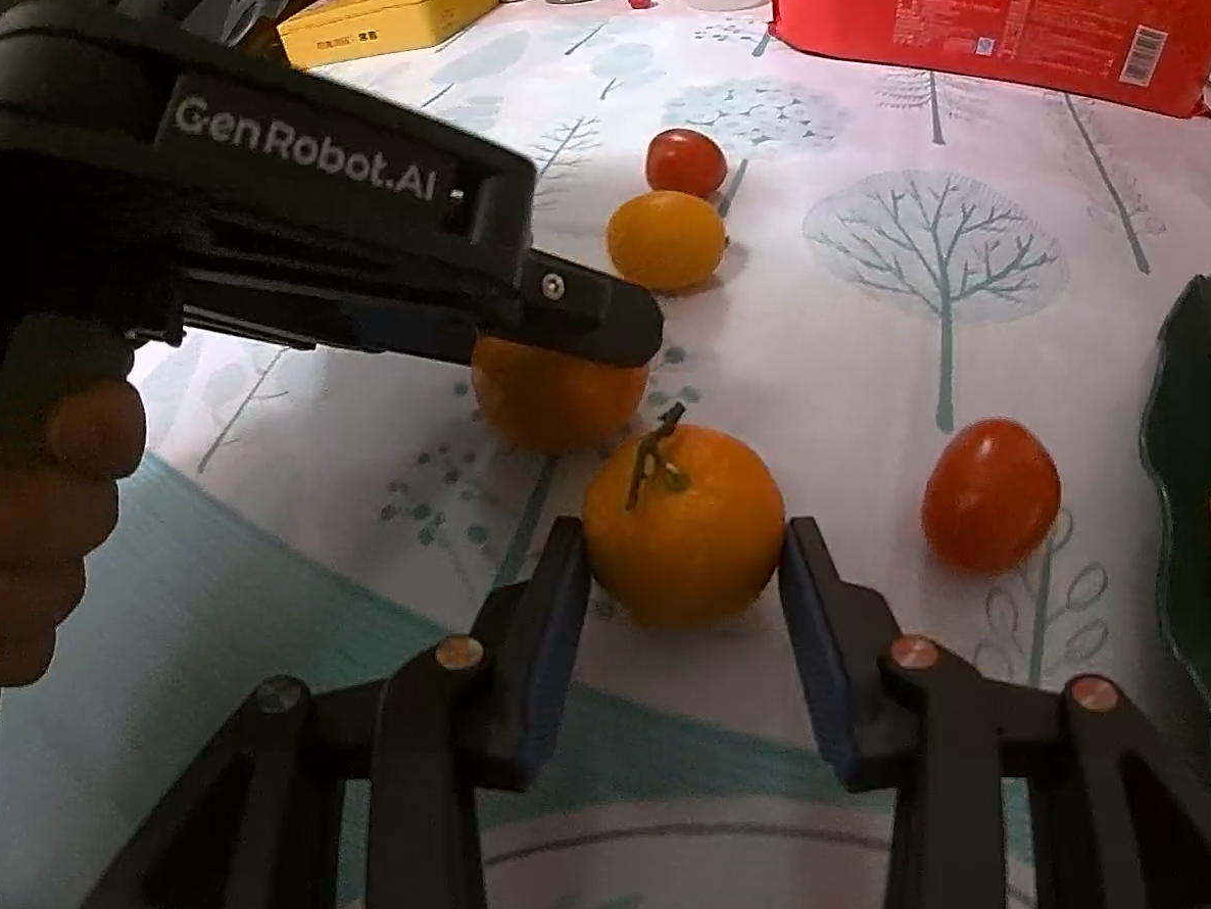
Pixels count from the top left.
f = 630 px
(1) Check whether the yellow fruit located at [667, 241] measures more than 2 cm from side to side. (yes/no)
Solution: yes
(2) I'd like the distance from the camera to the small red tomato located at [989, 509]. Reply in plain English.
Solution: Relative to the camera, the small red tomato located at [989, 509] sits at a depth of 11.8 cm.
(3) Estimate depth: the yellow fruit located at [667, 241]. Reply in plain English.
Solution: The scene depth at the yellow fruit located at [667, 241] is 18.1 cm.
